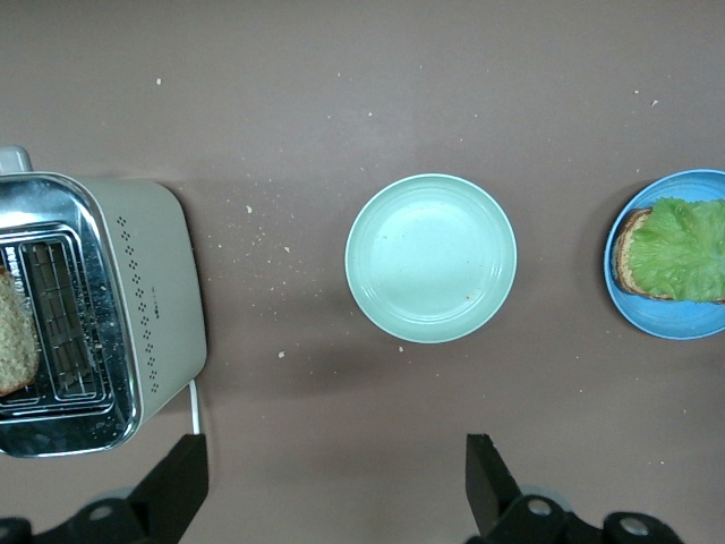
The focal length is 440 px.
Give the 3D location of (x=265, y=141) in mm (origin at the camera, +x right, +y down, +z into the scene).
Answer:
(-119, -160, 517)

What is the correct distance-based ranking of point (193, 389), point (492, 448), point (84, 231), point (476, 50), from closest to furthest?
point (492, 448), point (84, 231), point (476, 50), point (193, 389)

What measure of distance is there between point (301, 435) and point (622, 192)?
50.2 centimetres

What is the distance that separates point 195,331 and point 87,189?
0.207 meters

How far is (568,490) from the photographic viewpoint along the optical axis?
0.583 m

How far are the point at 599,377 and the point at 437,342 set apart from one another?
0.698 feet

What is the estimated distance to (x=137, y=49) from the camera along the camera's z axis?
1.651ft

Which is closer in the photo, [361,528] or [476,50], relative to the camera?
[476,50]

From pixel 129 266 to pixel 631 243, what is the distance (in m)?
0.528

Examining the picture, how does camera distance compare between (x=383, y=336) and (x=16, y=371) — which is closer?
(x=16, y=371)

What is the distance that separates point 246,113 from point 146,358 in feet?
0.967

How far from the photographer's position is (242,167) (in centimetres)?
52.3

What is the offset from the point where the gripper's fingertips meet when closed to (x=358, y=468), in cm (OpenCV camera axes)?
(0.0, 19.4, 42.1)

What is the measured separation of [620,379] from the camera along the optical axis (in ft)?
1.823

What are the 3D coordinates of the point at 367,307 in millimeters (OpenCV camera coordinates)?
(2, 37, 529)

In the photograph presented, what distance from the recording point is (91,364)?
377 millimetres

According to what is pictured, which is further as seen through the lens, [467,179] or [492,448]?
[467,179]

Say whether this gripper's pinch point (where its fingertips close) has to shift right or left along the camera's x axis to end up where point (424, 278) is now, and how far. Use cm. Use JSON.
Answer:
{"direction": "right", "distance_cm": 8.1}

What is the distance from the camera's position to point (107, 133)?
52.0cm

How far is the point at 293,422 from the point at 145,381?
0.228 metres

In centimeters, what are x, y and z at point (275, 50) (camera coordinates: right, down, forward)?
(-10.4, -25.9, 50.0)

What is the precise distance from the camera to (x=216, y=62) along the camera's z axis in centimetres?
50.4

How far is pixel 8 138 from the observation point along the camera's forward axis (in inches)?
20.63

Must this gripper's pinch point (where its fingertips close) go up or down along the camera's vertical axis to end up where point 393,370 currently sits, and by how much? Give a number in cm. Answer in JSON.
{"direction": "down", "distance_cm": 5.7}

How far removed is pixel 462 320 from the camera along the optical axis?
1.751ft

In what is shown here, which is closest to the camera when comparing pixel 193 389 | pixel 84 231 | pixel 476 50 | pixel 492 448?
pixel 492 448

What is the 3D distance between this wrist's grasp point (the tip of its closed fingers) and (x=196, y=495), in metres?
0.051
